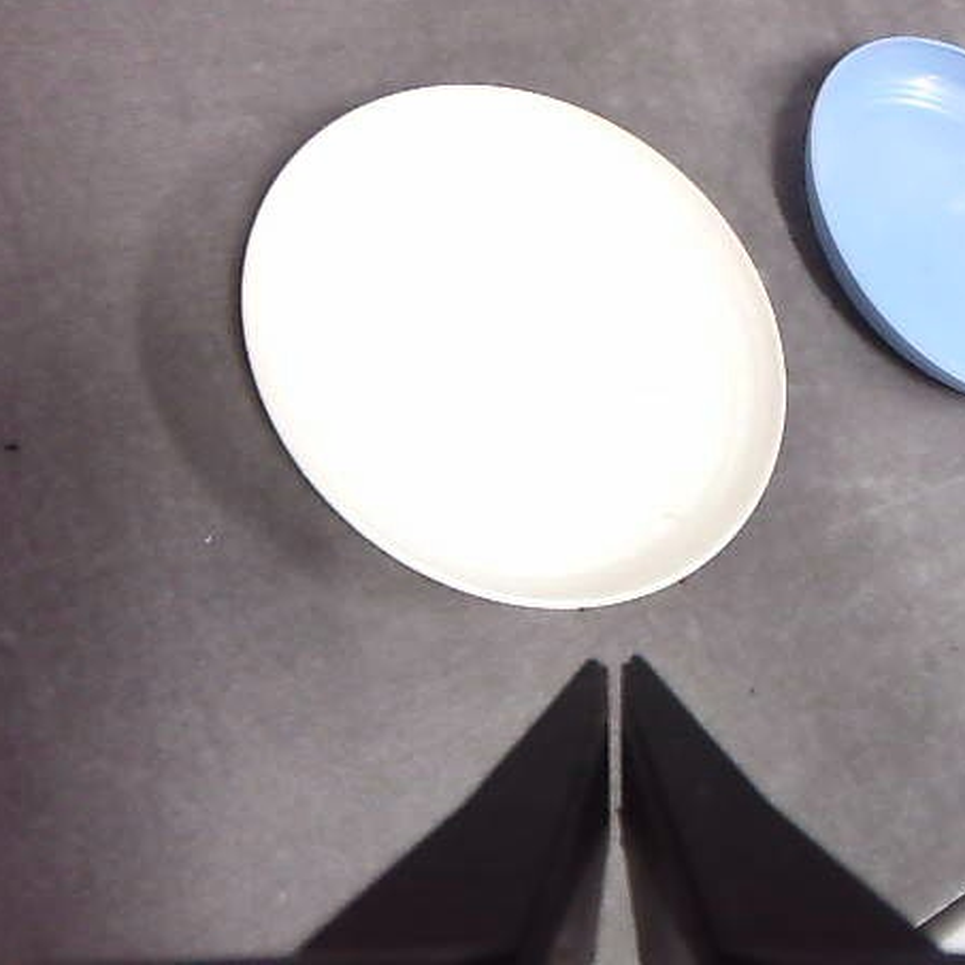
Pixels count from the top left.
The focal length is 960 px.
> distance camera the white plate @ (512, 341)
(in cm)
36.2 cm, roughly.
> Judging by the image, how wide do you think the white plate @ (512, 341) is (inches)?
The white plate @ (512, 341): about 7.9 in.
